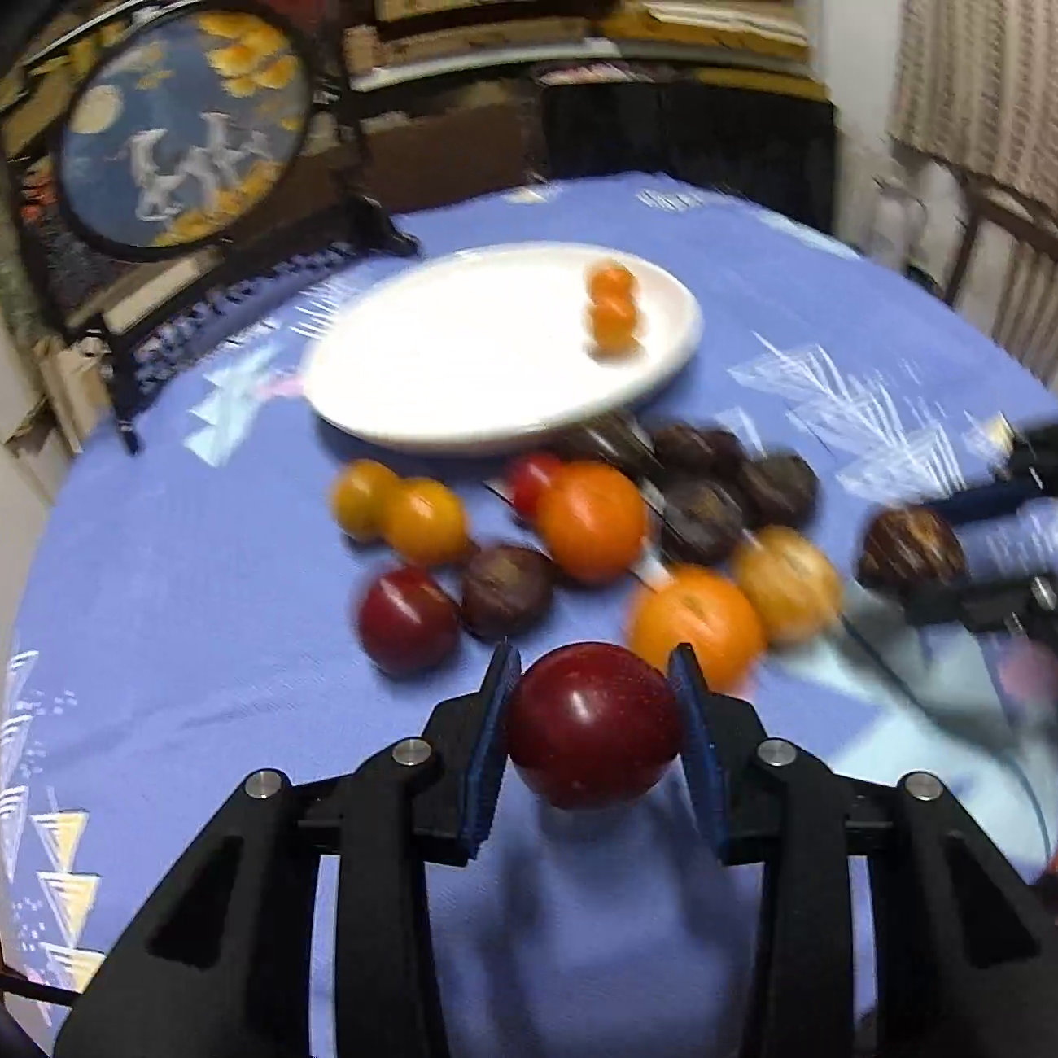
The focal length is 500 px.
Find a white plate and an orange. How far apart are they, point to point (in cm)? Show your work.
White plate: at (465, 354), depth ≈ 31.3 cm
Orange: at (701, 611), depth ≈ 15.3 cm
Difference across the image ≈ 18.7 cm
Depth difference = 31.3 - 15.3 = 16.0 cm
Distance = √(difference across the image² + depth difference²) = √(18.7² + 16.0²) = 24.6 cm
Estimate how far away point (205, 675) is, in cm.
17.9
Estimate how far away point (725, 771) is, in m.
0.07
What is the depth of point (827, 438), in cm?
25.3
